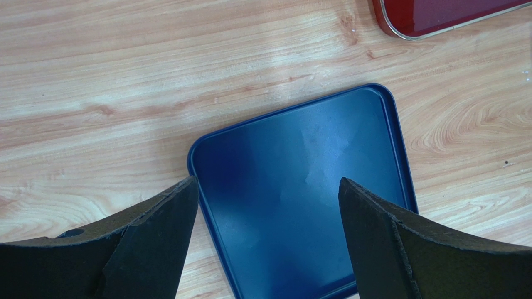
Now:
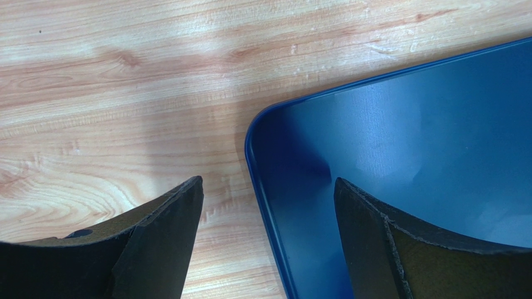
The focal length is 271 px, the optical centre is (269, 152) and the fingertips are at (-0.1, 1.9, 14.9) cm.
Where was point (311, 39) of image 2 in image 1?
[227, 93]
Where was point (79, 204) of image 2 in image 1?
[60, 218]
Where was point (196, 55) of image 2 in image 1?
[152, 106]
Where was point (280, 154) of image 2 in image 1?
[213, 168]
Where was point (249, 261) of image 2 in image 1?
[196, 253]
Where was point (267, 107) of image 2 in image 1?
[200, 137]
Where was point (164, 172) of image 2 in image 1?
[130, 187]
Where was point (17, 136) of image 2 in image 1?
[15, 168]
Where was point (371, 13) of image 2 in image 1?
[262, 77]
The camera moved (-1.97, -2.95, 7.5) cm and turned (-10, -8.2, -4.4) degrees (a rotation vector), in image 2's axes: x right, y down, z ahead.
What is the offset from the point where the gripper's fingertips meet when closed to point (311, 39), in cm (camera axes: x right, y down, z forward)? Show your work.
Match in image 1: (227, 93)
Lens distortion: small
With the camera's turn undone = (227, 93) rotated by (10, 8.2, 4.4) degrees = (272, 40)
Parallax in x = 272 − 311 = -39 px
Pixels from centre = 272 − 269 = 3 px
Depth = (focal length × move right − pixels from centre × move ahead) ÷ parallax = (271 × (-1.97) − 3 × 7.5) ÷ (-39) = (-533.87 − 22.5) ÷ (-39) = -556.37 ÷ (-39) = 14.3 cm
Right of the camera = (x − centre x) × depth ÷ focal length = (311 − 269) × 14.3 ÷ 271 = 2.2 cm
Down from the camera = (y − centre y) × depth ÷ focal length = (39 − 152) × 14.3 ÷ 271 = -6.0 cm
From the fingertips = (right, down, depth) − fingertips = (2.2, -6.0, 14.3) − (-0.1, 1.9, 14.9) = (2.3, -7.9, -0.6) cm
Is that point where the fingertips would close? no
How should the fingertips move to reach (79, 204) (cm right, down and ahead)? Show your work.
Match in image 1: (60, 218)
Lens distortion: small
With the camera's turn undone = (60, 218) rotated by (10, 8.2, 4.4) degrees = (117, 153)
Parallax in y = 153 − 204 = -51 px
Pixels from centre = 153 − 152 = 1 px
Depth = (focal length × move down − pixels from centre × move ahead) ÷ parallax = (271 × (-2.95) − 1 × 7.5) ÷ (-51) = (-799.45 − 7.5) ÷ (-51) = -806.95 ÷ (-51) = 15.8 cm
Right of the camera ≈ -11.3 cm
Down from the camera ≈ 3.1 cm
From the fingertips = (right, down, depth) − fingertips = (-11.3, 3.1, 15.8) − (-0.1, 1.9, 14.9) = (-11.2, 1.2, 0.9) cm
Is that point where the fingertips would close? no
